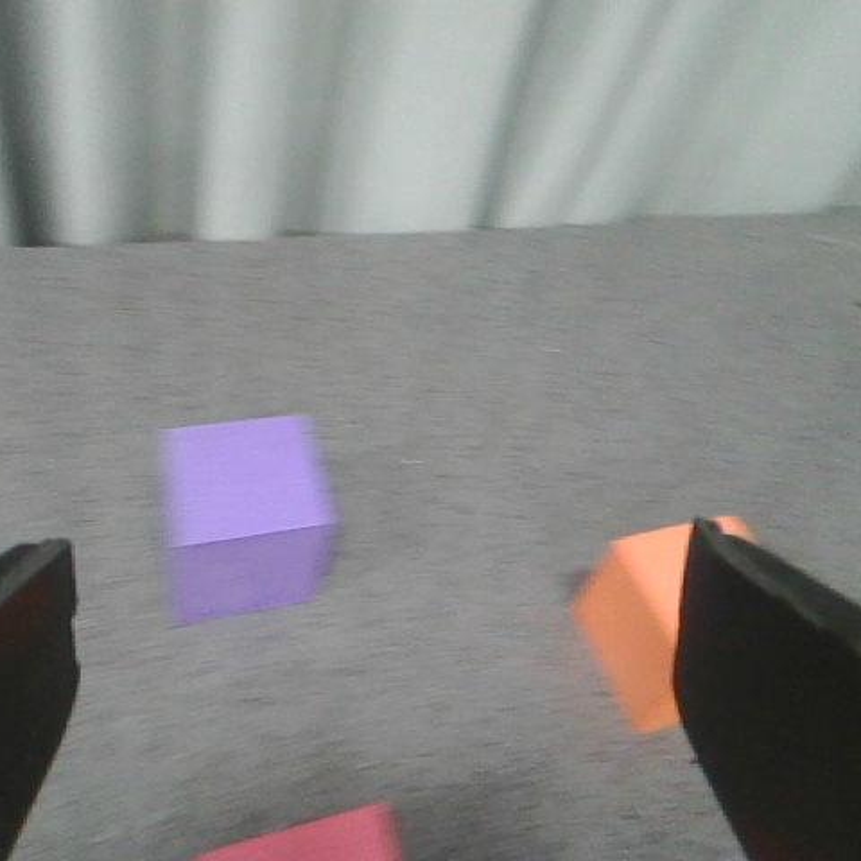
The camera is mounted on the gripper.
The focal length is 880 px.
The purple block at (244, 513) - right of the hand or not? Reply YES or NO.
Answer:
NO.
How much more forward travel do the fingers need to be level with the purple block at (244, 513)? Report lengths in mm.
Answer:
213 millimetres.
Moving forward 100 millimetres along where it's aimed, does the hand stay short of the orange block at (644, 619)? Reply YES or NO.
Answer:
YES.
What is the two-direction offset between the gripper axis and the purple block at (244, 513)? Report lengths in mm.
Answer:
Left by 48 millimetres / down by 94 millimetres.
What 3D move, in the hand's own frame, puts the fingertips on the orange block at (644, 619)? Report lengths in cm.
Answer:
Right by 11.3 centimetres / down by 14.0 centimetres / forward by 20.7 centimetres.
